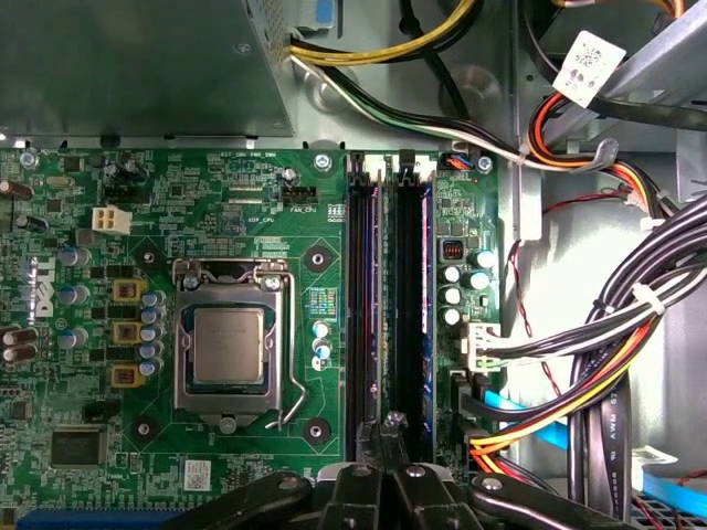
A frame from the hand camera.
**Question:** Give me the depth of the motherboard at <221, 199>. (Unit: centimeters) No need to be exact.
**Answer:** 20

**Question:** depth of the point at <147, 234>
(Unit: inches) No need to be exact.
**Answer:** 8

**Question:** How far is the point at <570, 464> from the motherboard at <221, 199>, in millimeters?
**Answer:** 172

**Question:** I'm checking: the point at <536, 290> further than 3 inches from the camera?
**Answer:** Yes.

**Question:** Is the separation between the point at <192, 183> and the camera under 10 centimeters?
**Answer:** No.

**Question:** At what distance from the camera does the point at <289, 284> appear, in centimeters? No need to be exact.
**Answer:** 19

